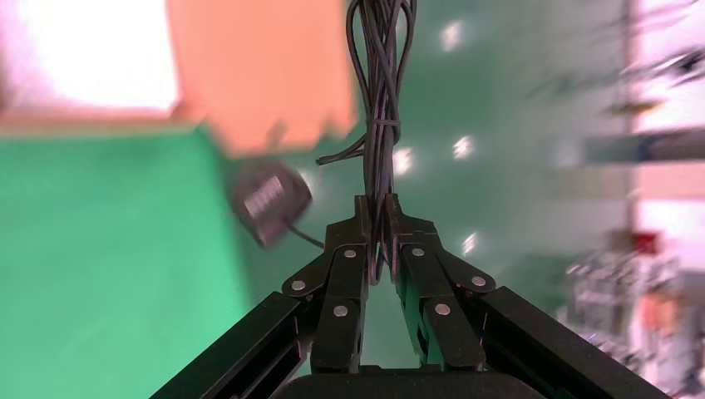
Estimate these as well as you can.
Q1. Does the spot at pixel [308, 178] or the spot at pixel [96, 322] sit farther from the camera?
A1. The spot at pixel [308, 178]

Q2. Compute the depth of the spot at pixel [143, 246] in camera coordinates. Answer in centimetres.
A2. 40.6 cm

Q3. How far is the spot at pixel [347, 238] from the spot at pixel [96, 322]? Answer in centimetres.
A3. 38.0 cm

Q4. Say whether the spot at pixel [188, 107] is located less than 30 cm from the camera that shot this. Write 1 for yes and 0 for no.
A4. 0

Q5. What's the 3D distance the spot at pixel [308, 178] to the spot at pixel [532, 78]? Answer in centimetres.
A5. 109.2 cm

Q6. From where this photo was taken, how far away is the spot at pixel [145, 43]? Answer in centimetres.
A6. 40.0 cm

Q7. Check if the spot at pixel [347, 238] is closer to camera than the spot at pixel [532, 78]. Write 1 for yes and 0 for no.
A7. 1

